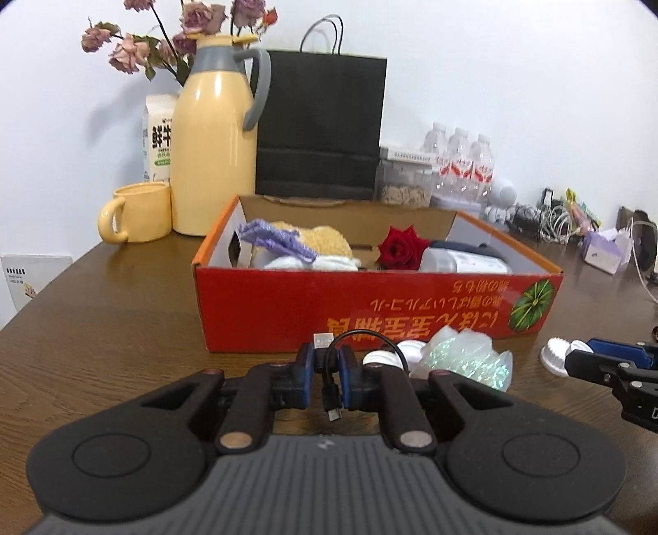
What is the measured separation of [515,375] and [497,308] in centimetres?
6.1

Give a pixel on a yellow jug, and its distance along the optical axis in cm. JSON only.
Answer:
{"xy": [214, 140], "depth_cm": 37.9}

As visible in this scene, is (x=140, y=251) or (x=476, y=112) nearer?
(x=140, y=251)

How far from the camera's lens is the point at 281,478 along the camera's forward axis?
4.8 centimetres

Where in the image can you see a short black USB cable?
(329, 383)

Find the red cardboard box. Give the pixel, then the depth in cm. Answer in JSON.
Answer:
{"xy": [370, 317], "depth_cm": 21.5}

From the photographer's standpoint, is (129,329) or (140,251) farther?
(140,251)

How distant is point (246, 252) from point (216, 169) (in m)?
0.144

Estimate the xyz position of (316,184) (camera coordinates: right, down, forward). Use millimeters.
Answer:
(-20, -169, 563)

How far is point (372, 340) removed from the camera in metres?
0.226

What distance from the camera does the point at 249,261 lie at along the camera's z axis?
1.145ft

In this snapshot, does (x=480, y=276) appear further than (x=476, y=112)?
No

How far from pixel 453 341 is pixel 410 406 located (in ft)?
0.350

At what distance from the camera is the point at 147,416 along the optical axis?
6.0 centimetres

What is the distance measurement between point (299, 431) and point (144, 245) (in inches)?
14.38

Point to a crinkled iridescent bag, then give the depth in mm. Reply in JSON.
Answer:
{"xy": [465, 358], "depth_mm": 157}

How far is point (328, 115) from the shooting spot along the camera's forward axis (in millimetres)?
513

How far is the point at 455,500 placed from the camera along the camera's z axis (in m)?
0.040

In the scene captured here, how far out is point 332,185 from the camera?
1.857ft

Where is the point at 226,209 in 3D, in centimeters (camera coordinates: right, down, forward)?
(-10.5, -6.8, 30.3)

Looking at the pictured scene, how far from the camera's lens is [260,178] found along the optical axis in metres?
0.548
